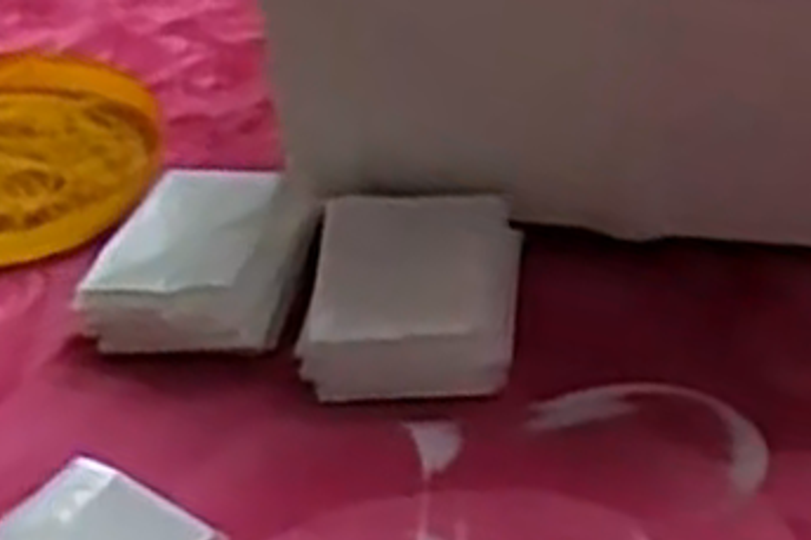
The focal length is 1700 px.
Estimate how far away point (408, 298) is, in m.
0.599
